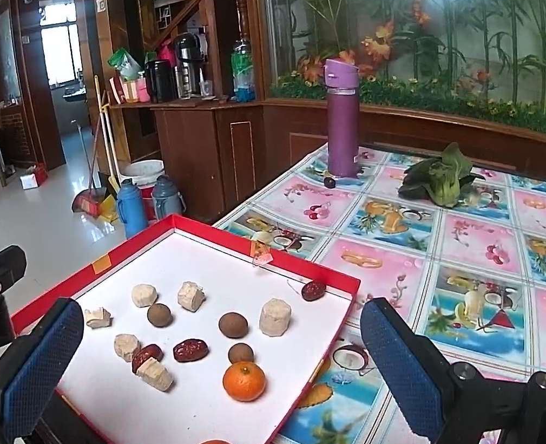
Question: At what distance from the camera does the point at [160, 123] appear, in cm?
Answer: 170 cm

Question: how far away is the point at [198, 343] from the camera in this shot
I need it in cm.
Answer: 27 cm

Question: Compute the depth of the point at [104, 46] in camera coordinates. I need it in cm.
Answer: 170 cm

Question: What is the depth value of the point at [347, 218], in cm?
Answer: 50 cm

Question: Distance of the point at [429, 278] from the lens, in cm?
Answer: 37 cm

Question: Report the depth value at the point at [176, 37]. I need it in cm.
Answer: 169 cm

